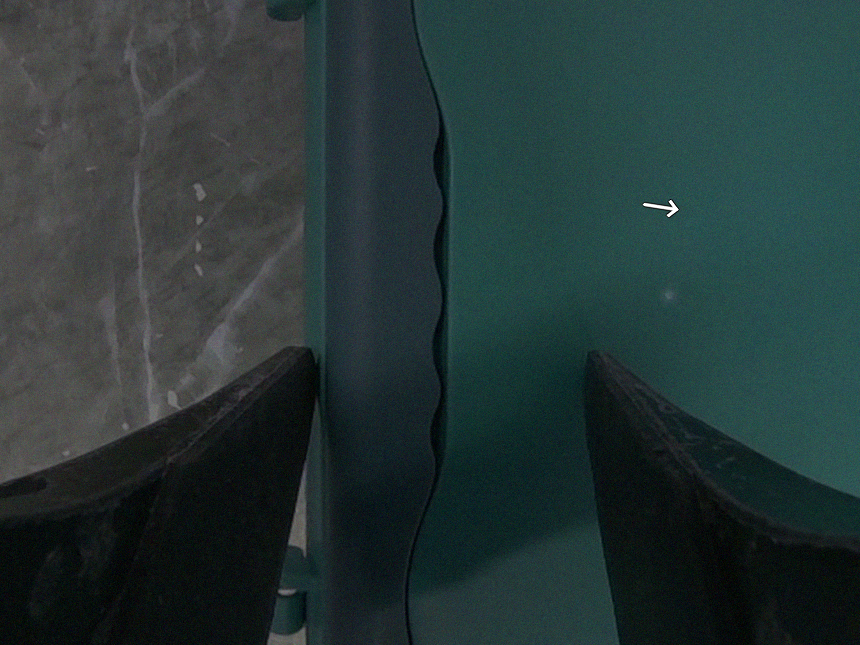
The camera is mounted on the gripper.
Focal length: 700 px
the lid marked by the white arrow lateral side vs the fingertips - Right.
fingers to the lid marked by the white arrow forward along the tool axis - 3.0 centimeters.
